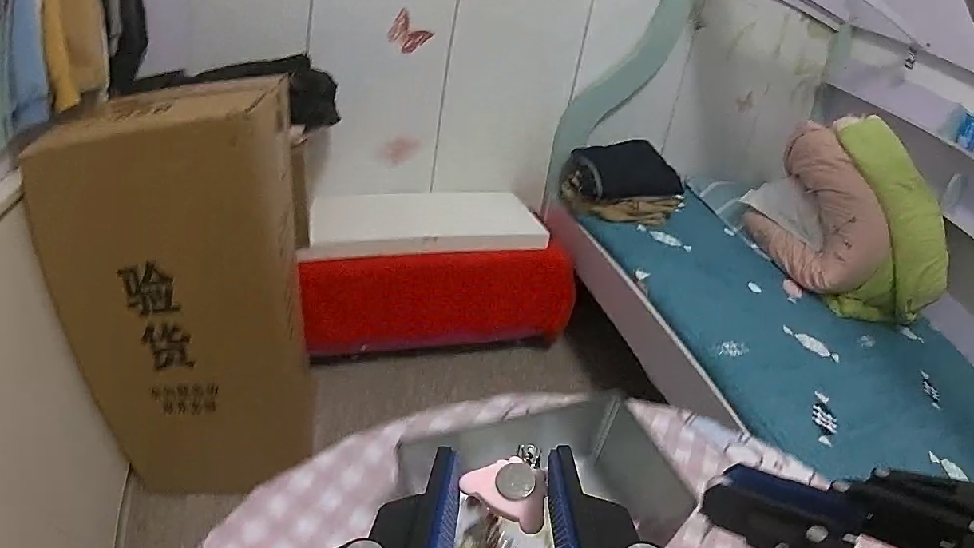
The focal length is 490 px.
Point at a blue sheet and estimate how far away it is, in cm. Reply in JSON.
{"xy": [849, 395], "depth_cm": 92.4}
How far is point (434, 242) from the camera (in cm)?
125.9
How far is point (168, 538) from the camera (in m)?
0.865
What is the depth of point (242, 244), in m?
0.674
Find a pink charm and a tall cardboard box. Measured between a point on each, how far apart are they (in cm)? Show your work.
Pink charm: pixel (512, 489), depth ≈ 12.7 cm
Tall cardboard box: pixel (166, 204), depth ≈ 58.4 cm
Offset in the image plane ≈ 56.0 cm
Depth offset = 58.4 - 12.7 = 45.7 cm
Distance = √(offset in the image plane² + depth offset²) = √(56.0² + 45.7²) = 72.3 cm
